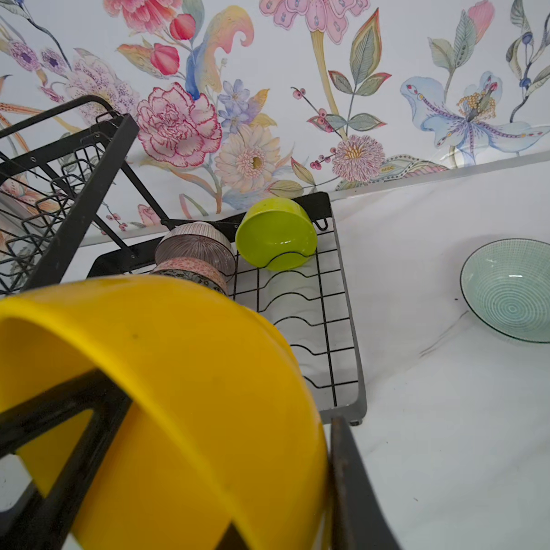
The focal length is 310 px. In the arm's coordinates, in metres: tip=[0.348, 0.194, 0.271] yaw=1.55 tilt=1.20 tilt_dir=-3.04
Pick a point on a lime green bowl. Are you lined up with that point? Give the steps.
Lime green bowl: pixel (275, 237)
Spot straight below the gripper: (383, 507)
Gap right in the image ≈ -0.100 m
Gap up in the image ≈ 0.299 m
Image right, in the arm's axes = (cos(yaw), sin(yaw)) = (cos(1.55), sin(1.55)) = (0.021, 1.000)
Image up, in the arm's axes = (-sin(yaw), cos(yaw)) = (-1.000, 0.021)
Move = gap right × image right + gap up × image up = -0.100 × (0.021, 1.000) + 0.299 × (-1.000, 0.021) = (-0.301, -0.094) m
New position = tip + move = (0.348, 0.194) + (-0.301, -0.094) = (0.047, 0.100) m
Distance to move = √((-0.301)² + (-0.094)²) = 0.315 m
Lined up (within 0.02 m)? 0.315 ≥ 0.02, so no
